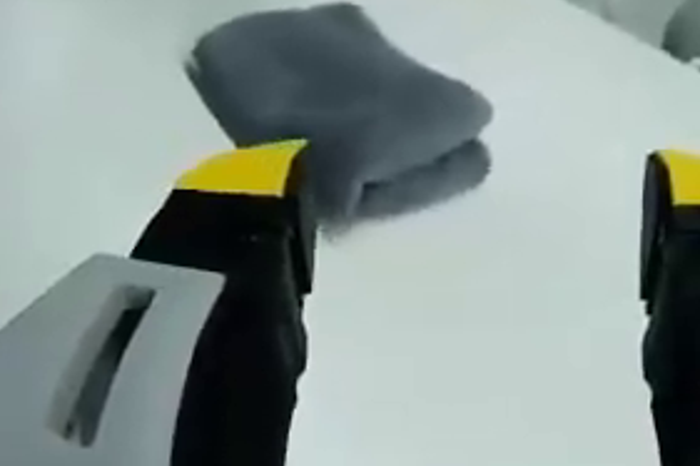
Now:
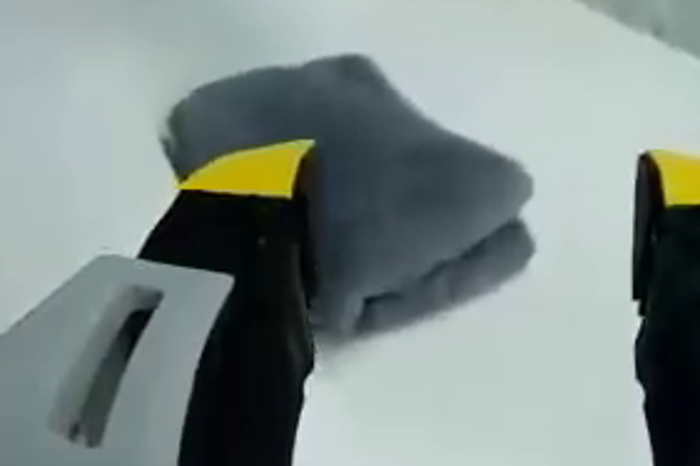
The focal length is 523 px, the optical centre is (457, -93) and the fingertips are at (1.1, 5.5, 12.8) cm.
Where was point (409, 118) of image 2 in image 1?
[394, 55]
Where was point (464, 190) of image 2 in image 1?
[437, 111]
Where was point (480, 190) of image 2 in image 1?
[450, 112]
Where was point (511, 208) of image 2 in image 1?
[473, 129]
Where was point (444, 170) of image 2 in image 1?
[424, 94]
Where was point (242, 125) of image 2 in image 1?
[259, 56]
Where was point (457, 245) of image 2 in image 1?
[431, 153]
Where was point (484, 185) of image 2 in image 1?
[453, 109]
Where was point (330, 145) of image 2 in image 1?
[333, 71]
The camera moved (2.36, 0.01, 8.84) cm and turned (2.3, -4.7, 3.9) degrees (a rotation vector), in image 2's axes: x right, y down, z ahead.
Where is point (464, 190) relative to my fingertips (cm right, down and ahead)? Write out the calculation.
Same point in image 1: (437, 111)
Lens distortion: too large to triangulate
Estimated depth: about 28.6 cm
Right of the camera: about 0.5 cm
Down from the camera: about 17.3 cm
Offset = (right, down, depth) - fingertips = (0.5, 17.3, 28.6) - (1.1, 5.5, 12.8) = (-0.6, 11.8, 15.8) cm
Between the fingers? no
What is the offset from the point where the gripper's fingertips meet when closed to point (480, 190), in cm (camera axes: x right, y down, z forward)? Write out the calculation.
Same point in image 1: (450, 112)
Lens distortion: too large to triangulate
Estimated depth: about 29.1 cm
Right of the camera: about 1.5 cm
Down from the camera: about 17.6 cm
Offset = (right, down, depth) - fingertips = (1.5, 17.6, 29.1) - (1.1, 5.5, 12.8) = (0.4, 12.1, 16.3) cm
Between the fingers? no
